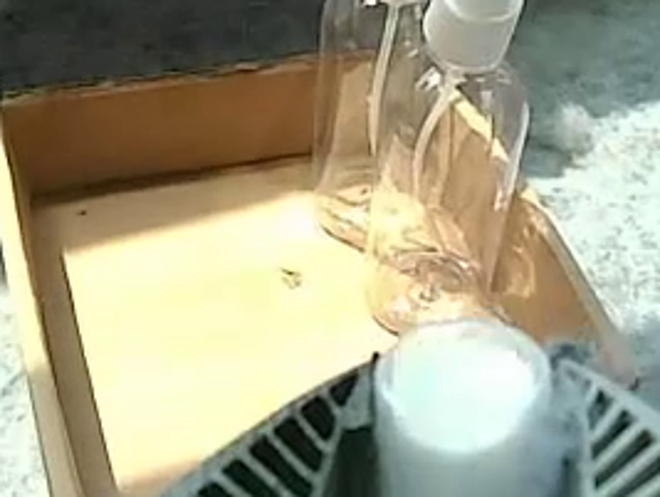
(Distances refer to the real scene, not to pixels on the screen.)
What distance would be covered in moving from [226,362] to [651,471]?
0.24 metres

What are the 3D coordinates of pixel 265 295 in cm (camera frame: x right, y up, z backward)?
(-2.0, -1.5, -35.8)

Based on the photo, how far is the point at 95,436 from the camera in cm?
31.7

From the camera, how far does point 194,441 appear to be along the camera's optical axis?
0.32m

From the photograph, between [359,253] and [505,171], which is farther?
[359,253]

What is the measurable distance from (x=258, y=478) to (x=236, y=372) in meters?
0.22

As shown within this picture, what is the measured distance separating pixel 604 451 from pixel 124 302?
254 mm

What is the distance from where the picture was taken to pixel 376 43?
33.0 cm

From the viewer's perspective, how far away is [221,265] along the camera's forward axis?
36.5cm

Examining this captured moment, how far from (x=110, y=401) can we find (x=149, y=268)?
52 mm

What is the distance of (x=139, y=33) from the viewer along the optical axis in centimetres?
45.0

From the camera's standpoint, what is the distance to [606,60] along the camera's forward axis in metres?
0.46

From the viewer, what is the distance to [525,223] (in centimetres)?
33.9

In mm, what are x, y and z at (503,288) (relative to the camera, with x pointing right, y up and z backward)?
(56, -13, -358)

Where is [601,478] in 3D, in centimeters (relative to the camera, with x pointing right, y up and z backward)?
(2.7, -2.3, -11.0)

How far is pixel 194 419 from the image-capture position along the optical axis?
0.32 meters

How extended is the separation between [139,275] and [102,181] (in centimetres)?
4.3

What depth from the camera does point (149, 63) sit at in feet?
1.43

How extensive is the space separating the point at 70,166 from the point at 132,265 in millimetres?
42

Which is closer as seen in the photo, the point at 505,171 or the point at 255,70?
the point at 505,171
